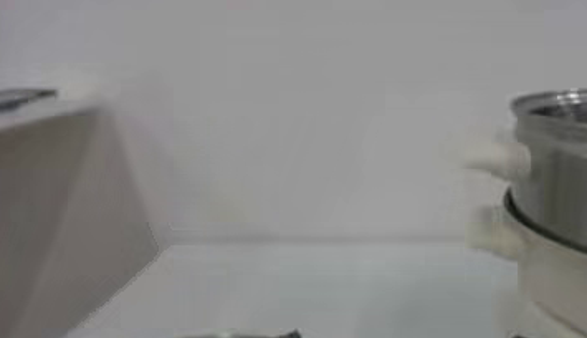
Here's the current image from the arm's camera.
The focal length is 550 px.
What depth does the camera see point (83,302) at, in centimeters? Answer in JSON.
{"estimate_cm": 86.8}

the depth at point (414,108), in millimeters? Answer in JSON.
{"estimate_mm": 687}

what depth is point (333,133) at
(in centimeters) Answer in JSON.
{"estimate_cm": 71.9}

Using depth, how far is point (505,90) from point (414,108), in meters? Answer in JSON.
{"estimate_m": 0.116}

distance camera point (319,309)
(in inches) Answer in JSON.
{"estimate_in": 22.6}

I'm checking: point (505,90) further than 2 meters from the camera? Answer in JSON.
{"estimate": false}

